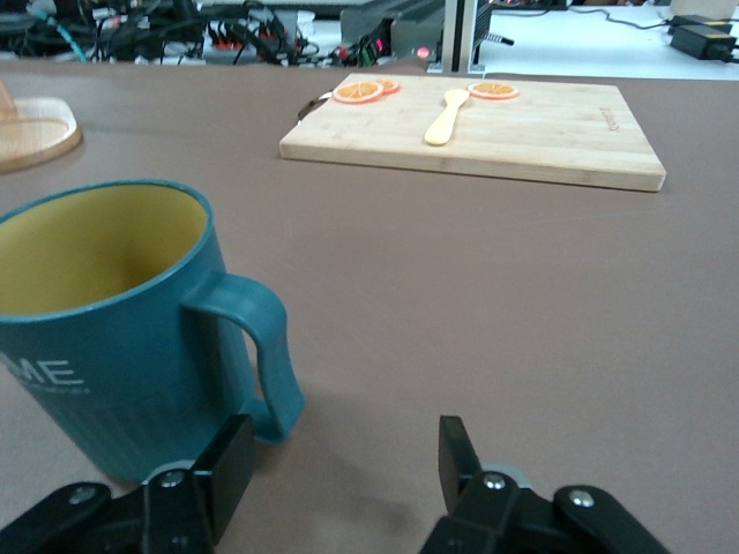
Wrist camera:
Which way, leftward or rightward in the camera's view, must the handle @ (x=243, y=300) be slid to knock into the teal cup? Leftward.
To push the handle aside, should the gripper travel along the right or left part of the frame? Left.
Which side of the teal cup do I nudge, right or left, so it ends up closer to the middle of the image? Left.
